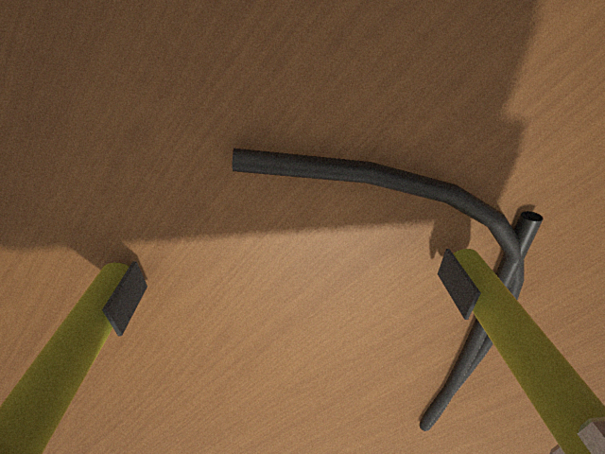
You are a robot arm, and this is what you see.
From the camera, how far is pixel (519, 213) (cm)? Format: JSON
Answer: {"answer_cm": 10.2}
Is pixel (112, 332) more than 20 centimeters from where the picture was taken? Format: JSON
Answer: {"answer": false}
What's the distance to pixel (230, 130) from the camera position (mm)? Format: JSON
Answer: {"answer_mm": 78}
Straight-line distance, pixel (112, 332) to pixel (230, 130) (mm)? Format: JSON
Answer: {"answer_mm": 102}
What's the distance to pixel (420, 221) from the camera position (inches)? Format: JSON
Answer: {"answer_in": 4.0}
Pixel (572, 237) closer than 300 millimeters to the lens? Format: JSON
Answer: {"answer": true}
